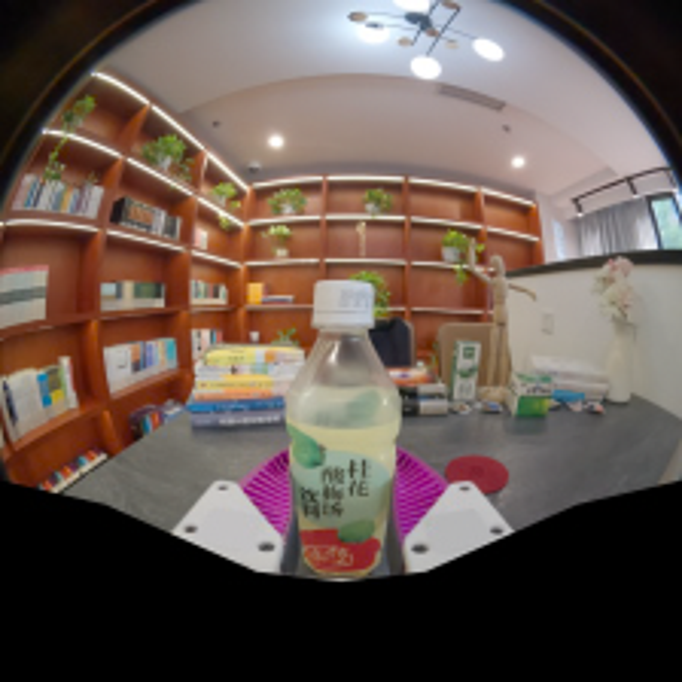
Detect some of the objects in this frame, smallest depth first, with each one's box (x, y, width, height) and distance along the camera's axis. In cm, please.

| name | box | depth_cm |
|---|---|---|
| red round coaster | [445, 454, 63, 39] | 26.0 |
| book | [192, 411, 94, 15] | 41.3 |
| wooden mannequin figure | [466, 244, 70, 158] | 51.5 |
| green and white carton | [451, 341, 30, 61] | 52.3 |
| chair | [435, 323, 61, 64] | 110.6 |
| chair | [368, 317, 49, 48] | 111.7 |
| green potted plant | [441, 228, 43, 55] | 218.7 |
| white vase | [441, 247, 19, 15] | 223.3 |
| green potted plant | [362, 189, 31, 27] | 229.9 |
| green potted plant | [268, 189, 40, 27] | 233.1 |
| green potted plant | [350, 271, 40, 49] | 239.2 |
| green potted plant | [262, 225, 30, 34] | 244.1 |

